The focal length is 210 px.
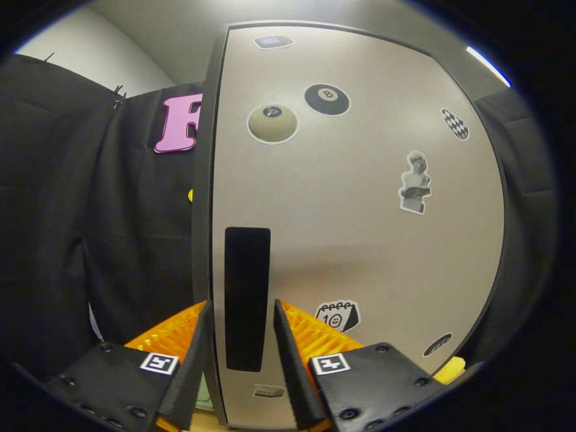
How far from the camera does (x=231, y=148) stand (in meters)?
0.159

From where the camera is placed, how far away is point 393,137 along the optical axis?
0.168 meters

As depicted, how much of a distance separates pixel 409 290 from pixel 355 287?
62 mm

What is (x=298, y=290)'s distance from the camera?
15.6 centimetres

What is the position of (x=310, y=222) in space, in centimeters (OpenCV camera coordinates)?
(1.8, 0.6, 16.0)

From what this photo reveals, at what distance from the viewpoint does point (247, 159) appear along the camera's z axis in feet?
0.524

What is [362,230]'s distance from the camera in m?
0.162

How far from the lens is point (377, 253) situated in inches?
6.41

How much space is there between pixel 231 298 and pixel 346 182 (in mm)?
141

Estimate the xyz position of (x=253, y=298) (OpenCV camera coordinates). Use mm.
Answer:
(-25, 75, 150)

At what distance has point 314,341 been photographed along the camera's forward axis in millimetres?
95

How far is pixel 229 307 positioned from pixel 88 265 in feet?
0.953

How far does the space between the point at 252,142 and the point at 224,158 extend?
28 millimetres

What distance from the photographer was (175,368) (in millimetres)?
54

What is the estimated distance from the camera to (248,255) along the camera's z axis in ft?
0.502

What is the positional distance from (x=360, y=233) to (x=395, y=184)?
0.059 metres

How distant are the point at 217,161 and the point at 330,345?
0.169 meters

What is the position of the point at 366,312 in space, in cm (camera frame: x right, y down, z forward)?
(7.6, 9.6, 16.0)
